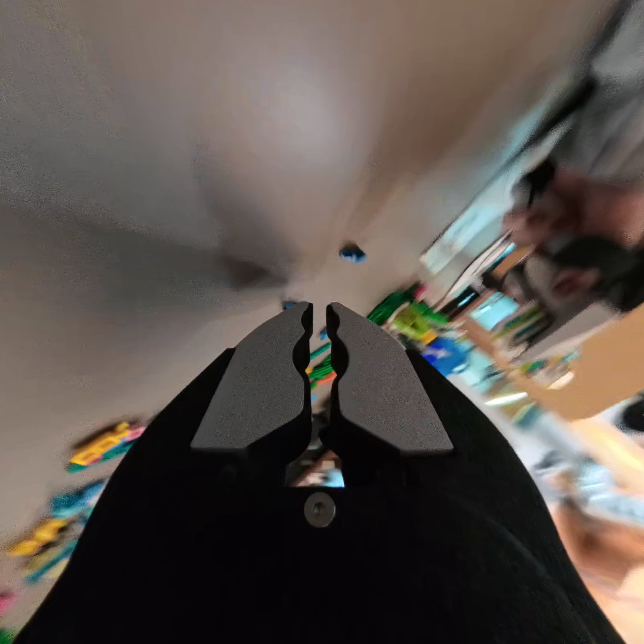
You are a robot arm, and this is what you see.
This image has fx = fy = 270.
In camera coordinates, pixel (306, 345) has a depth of 10.1 cm.
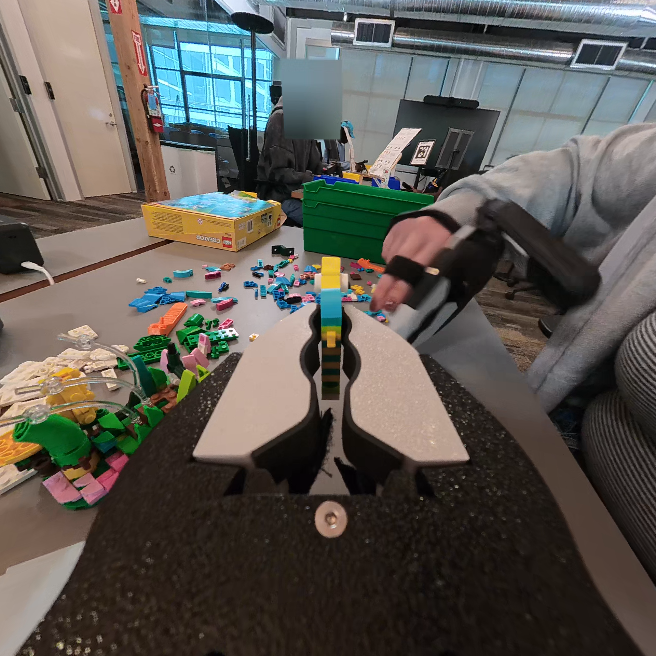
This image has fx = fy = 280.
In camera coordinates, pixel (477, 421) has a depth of 7.2 cm.
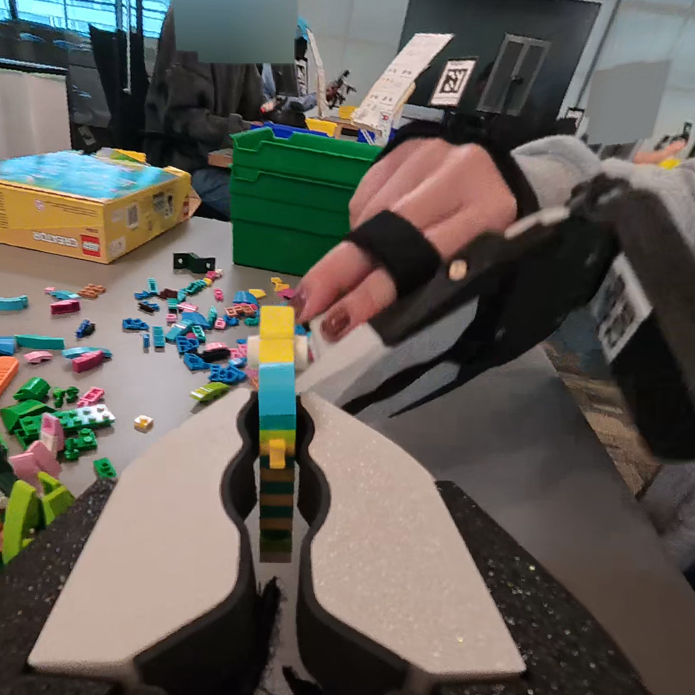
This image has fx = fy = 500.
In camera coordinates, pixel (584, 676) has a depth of 6.1 cm.
